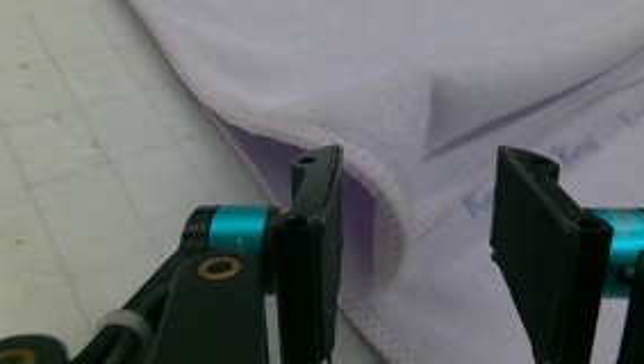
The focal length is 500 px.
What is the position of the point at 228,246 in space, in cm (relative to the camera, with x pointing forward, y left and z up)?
(7.8, 1.4, -1.0)

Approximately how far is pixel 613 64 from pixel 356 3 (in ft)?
0.41

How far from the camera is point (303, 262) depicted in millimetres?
71

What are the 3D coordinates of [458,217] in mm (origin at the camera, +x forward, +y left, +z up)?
(156, -44, -11)

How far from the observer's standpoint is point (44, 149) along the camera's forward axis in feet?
0.47

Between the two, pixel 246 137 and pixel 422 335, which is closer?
pixel 422 335

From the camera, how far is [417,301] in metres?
0.13

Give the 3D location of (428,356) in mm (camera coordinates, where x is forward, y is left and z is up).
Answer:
(126, -28, -45)

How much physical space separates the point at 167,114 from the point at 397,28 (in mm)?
111

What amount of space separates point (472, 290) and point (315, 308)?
0.08 meters

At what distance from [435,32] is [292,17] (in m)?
0.07

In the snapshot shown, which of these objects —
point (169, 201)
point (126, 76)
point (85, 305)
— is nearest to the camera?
point (85, 305)

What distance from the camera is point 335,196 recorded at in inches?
3.29

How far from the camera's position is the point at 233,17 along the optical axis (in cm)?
19.6

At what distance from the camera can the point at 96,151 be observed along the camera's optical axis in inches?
5.77

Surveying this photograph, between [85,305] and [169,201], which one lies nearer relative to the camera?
[85,305]

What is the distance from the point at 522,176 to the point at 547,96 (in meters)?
0.13

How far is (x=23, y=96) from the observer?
15.4cm

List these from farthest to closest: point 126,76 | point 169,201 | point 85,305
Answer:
point 126,76 > point 169,201 > point 85,305

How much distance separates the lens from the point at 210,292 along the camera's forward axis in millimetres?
64

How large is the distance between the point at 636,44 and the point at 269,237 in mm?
237

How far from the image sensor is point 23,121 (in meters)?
0.15
